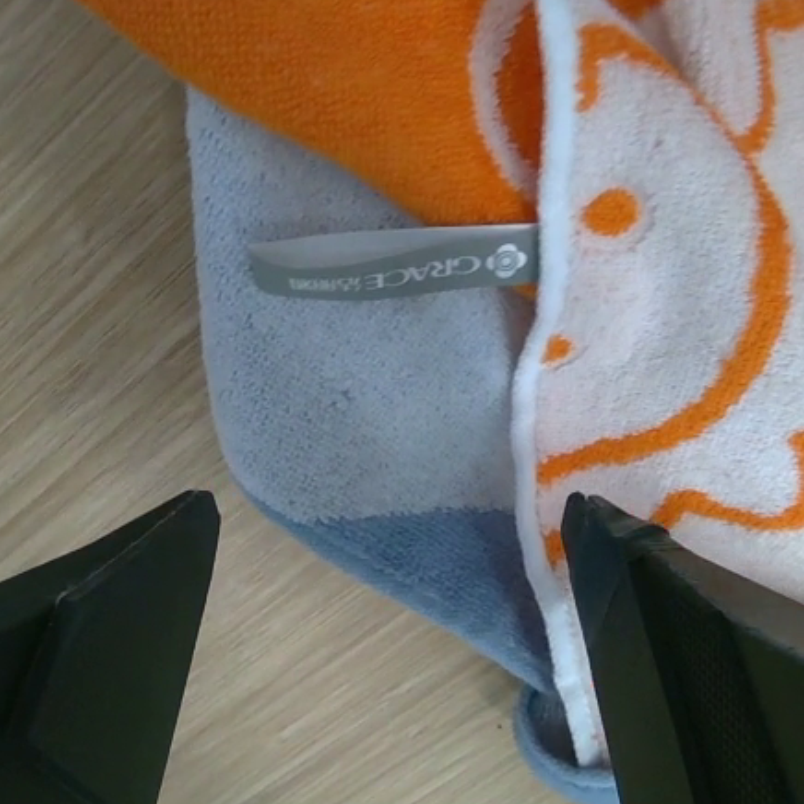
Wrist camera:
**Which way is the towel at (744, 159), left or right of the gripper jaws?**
Going by the photo, right.

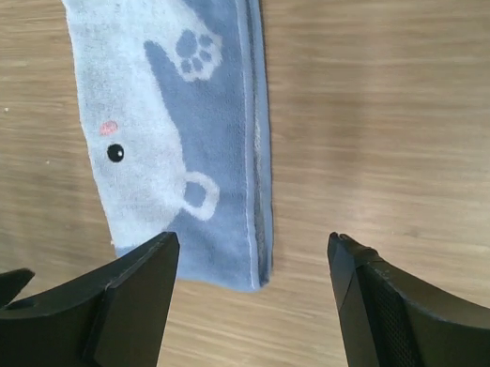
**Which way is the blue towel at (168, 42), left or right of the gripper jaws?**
Going by the photo, left.

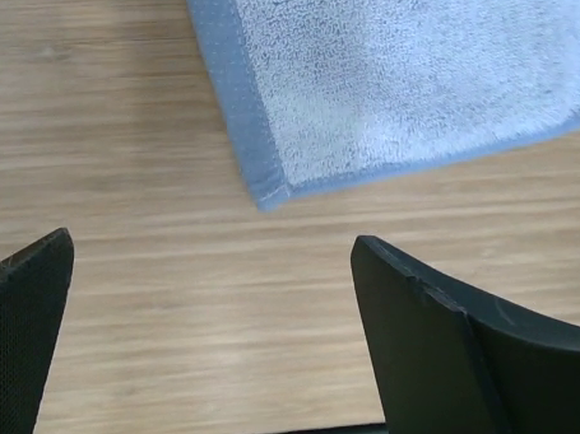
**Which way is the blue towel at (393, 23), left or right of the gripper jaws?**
Going by the photo, right.

